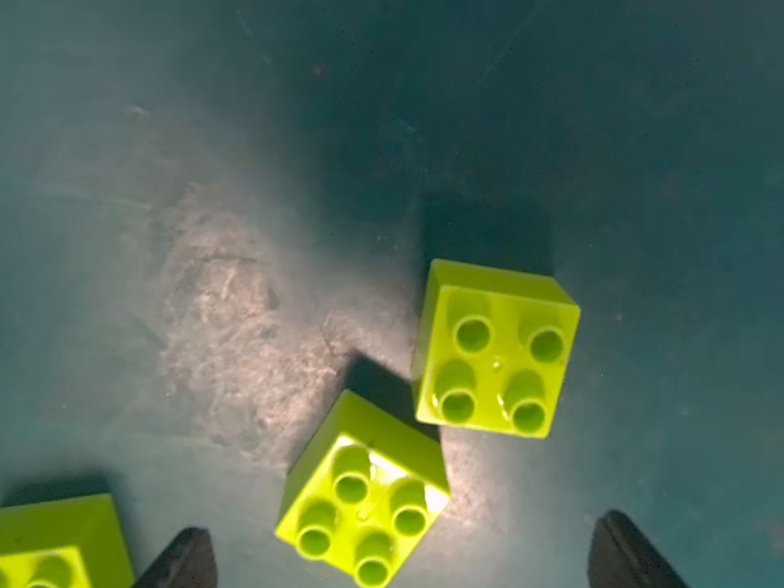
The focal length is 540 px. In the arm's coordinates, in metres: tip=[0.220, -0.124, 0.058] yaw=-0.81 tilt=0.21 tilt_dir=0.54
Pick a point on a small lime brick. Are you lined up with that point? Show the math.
Small lime brick: at (366, 492)
Where the gripper would land: (379, 376)
Error right in the image ≈ -0.004 m
Error up in the image ≈ -0.016 m
Image right, in the arm's axes = (cos(yaw), sin(yaw)) = (cos(-0.81), sin(-0.81)) = (0.689, -0.724)
Image up, in the arm's axes = (-sin(yaw), cos(yaw)) = (0.724, 0.689)
Move = error right × image right + error up × image up = -0.004 × (0.689, -0.724) + (-0.016) × (0.724, 0.689) = (-0.014, -0.008) m
Target = tip + move = (0.220, -0.124) + (-0.014, -0.008) = (0.206, -0.132) m
Length of the move = √((-0.014)² + (-0.008)²) = 0.016 m
Lined up (within 0.02 m)? 0.016 < 0.02, so yes
